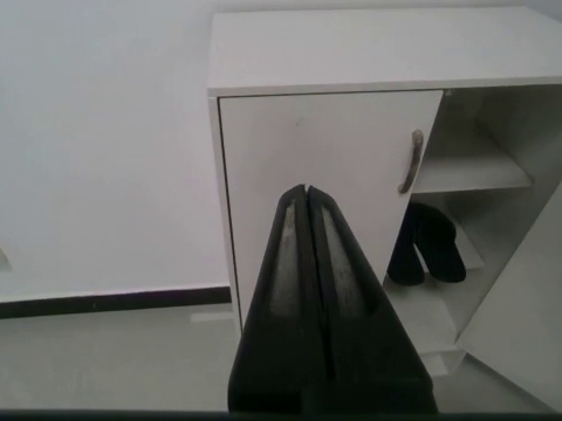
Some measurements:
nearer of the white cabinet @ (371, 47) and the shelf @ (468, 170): The white cabinet.
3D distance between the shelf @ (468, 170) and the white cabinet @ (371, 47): 31 centimetres.
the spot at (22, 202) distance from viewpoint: 88 centimetres.
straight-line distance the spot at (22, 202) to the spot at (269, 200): 68 centimetres.
